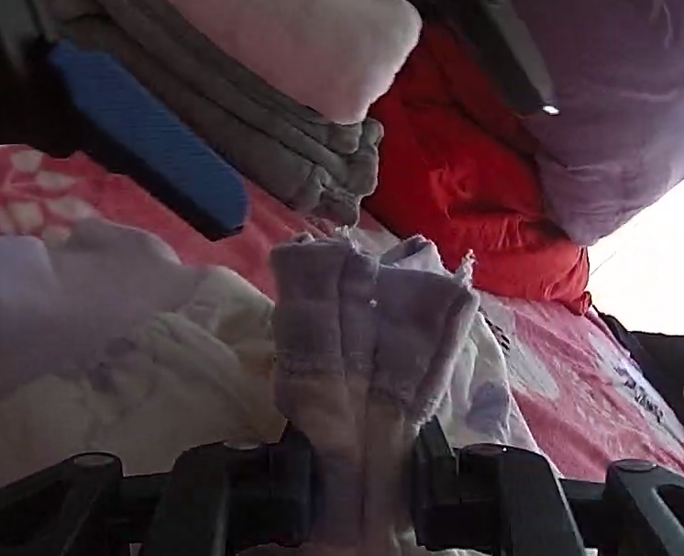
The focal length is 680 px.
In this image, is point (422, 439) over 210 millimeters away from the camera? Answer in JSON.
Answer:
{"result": false}
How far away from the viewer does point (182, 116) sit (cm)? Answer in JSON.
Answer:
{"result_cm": 36}
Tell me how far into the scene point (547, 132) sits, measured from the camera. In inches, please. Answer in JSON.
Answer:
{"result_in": 21}
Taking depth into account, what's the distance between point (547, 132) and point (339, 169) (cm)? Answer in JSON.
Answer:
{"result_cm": 23}
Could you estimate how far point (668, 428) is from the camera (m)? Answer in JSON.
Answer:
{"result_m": 0.77}
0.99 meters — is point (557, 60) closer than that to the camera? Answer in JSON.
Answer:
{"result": true}
